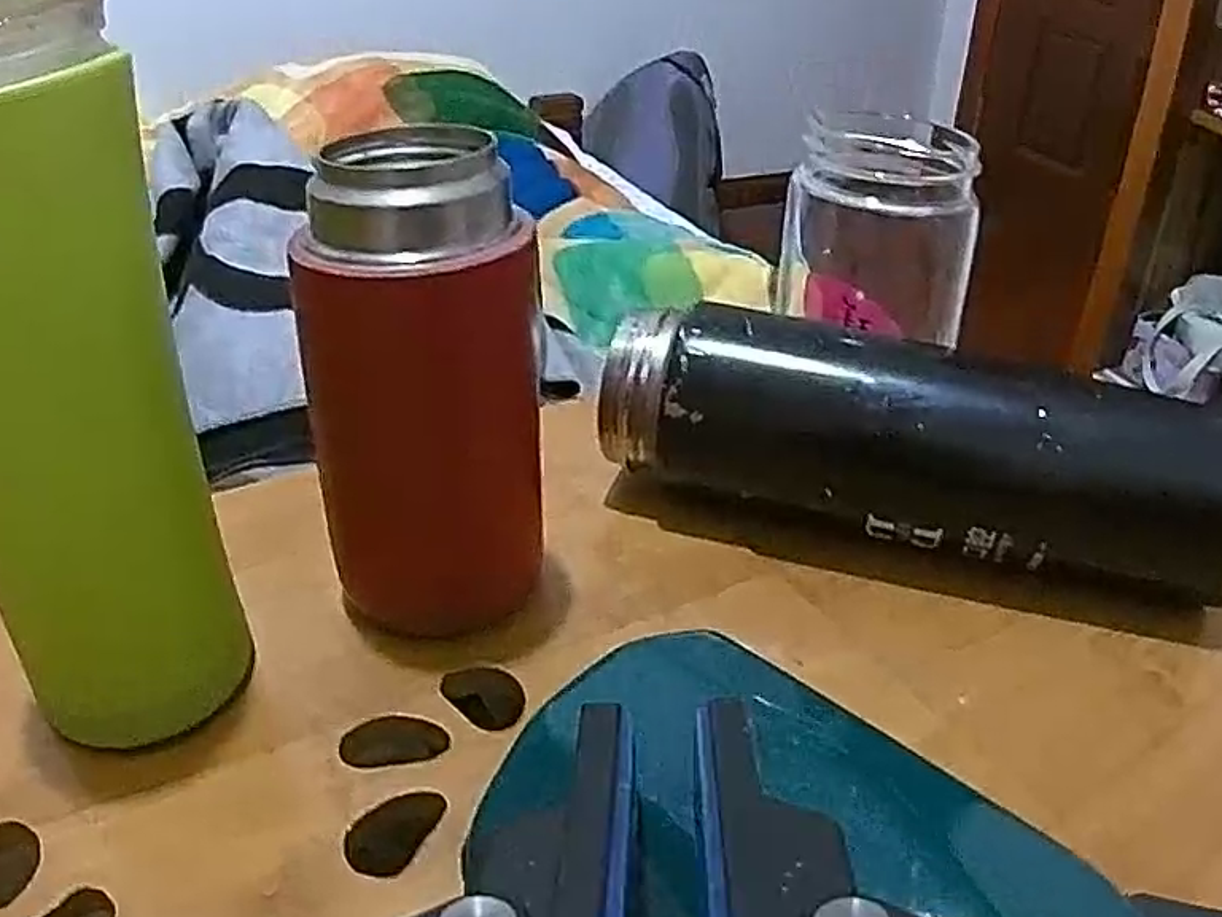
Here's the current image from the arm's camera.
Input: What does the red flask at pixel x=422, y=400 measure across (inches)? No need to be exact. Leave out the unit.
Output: 2
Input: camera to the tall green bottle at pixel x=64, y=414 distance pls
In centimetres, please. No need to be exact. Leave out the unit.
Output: 17
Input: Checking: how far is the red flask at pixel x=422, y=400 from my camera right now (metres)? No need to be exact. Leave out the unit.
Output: 0.22
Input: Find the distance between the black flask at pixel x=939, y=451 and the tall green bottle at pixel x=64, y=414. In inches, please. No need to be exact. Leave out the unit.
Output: 9
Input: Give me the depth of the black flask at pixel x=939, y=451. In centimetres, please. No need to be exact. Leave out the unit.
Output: 27
